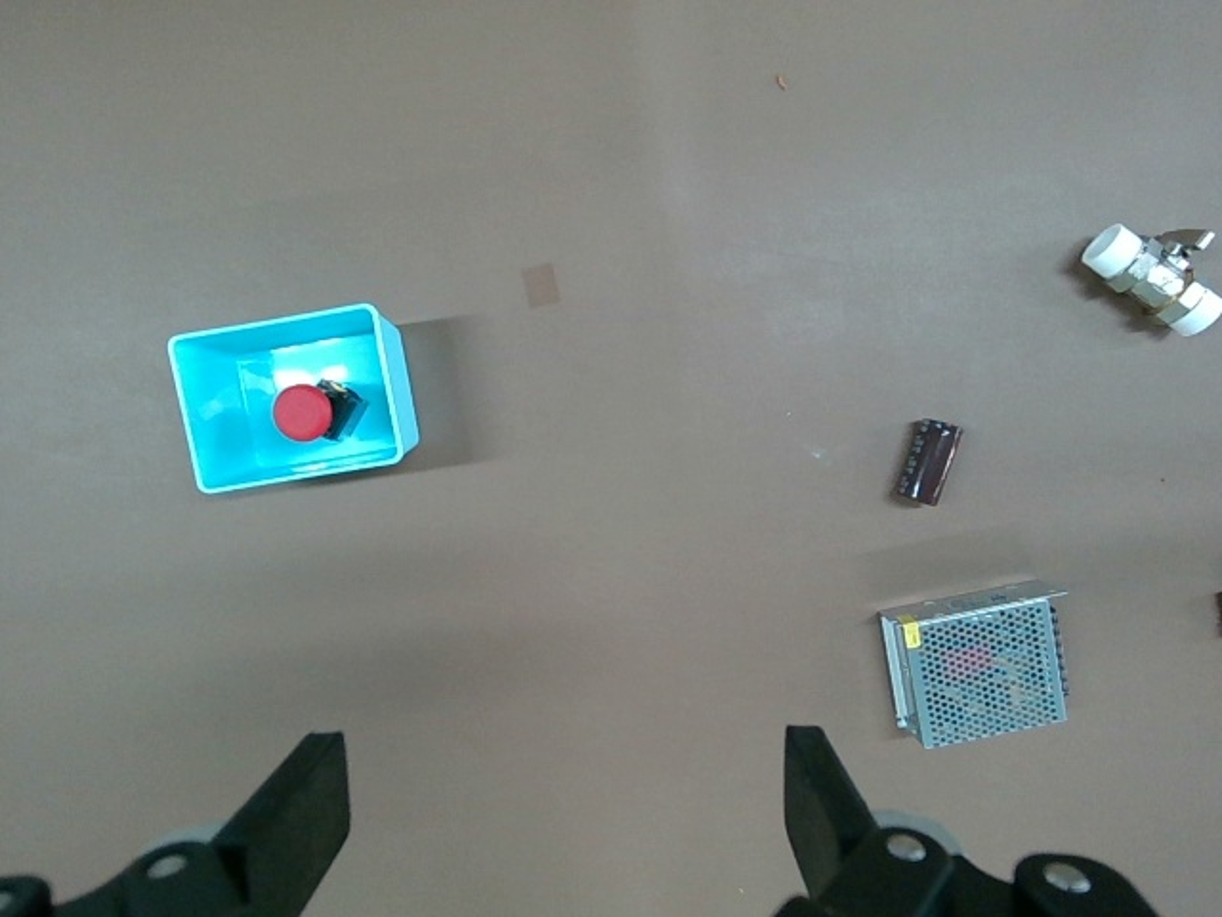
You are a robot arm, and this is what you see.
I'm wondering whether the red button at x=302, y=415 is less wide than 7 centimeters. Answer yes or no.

yes

